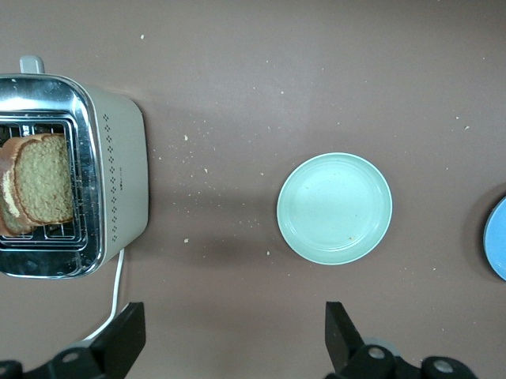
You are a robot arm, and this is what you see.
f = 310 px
Does the slice located at x=35, y=174 sit on the left-hand side of the gripper in this picture? Yes or no?
Yes
Could you tell me the side and height adjustment to line the gripper up with the toaster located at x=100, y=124?
Left by 177 millimeters, up by 127 millimeters
Can you tell me the distance from the gripper's fingers to the pale mint-green round plate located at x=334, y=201?
411 millimeters
camera image wise should i go up or down to be aiming at the slice located at x=35, y=174
Up
What is the depth gap between the gripper fingertips and the toaster, along the approach direction only?
215 millimeters
Estimate how far from the lens the slice located at x=35, y=174 is.
334 millimeters
